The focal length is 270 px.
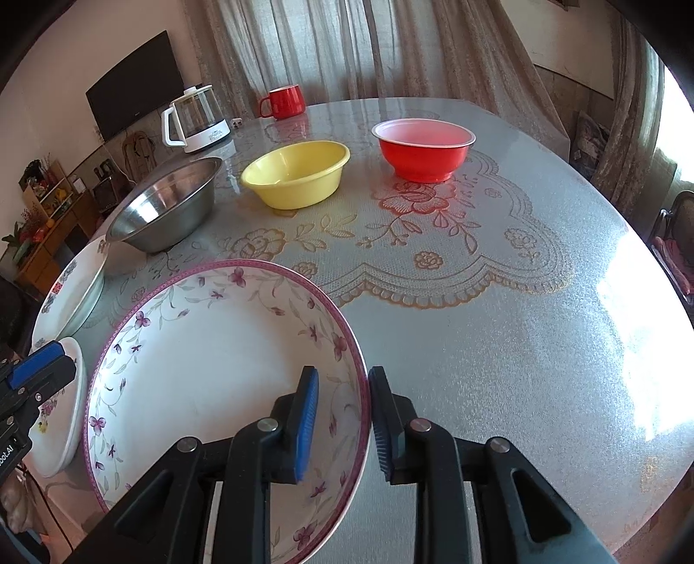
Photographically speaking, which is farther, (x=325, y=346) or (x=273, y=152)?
(x=273, y=152)

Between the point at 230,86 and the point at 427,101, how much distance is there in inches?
60.02

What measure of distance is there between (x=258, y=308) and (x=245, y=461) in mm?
125

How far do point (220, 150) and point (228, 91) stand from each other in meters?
1.44

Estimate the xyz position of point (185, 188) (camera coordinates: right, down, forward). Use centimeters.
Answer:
(-21.2, -15.7, 29.4)

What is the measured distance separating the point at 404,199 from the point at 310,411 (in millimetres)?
221

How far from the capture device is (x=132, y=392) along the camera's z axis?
14.7 centimetres

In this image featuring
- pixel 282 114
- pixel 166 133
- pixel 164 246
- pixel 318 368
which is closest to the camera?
pixel 318 368

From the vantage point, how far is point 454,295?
0.551 ft

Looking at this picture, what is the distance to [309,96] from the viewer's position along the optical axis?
1.35 metres

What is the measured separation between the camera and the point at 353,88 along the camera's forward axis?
1311 mm

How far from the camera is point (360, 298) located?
0.18 m

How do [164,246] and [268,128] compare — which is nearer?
[164,246]

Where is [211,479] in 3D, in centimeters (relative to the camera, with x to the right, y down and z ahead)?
(-4.0, 5.4, 6.1)

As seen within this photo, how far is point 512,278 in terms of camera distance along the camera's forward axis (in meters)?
0.17

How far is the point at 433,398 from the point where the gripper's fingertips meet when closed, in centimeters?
5.0

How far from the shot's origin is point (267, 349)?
0.520 ft

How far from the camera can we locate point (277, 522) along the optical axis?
9.4 centimetres

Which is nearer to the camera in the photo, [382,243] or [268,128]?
[382,243]

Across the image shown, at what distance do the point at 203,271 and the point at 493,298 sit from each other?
209 mm

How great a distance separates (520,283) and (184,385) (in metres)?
0.25

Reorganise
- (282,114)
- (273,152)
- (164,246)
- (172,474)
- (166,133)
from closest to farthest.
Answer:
1. (172,474)
2. (164,246)
3. (273,152)
4. (166,133)
5. (282,114)

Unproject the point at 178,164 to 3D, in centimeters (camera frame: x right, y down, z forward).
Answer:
(-40.8, -34.7, 50.9)

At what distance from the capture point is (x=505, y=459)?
57 mm

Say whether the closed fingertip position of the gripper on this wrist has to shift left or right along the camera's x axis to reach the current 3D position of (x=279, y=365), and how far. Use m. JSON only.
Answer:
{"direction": "left", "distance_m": 0.037}

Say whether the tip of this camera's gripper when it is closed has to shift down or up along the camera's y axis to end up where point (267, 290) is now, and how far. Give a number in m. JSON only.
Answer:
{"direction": "up", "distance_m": 0.045}

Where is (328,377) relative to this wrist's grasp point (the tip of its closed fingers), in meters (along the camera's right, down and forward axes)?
(-0.008, 0.002, 0.007)
